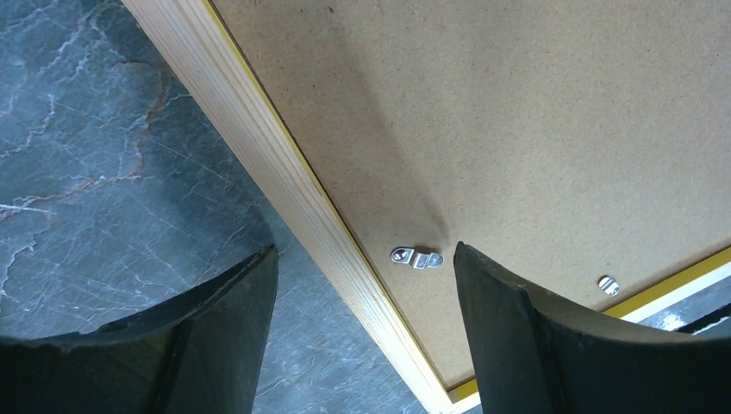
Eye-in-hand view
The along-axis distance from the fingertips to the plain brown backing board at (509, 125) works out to 0.028 metres.
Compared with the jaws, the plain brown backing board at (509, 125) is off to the right.
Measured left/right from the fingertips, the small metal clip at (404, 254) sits 0.016 metres right.
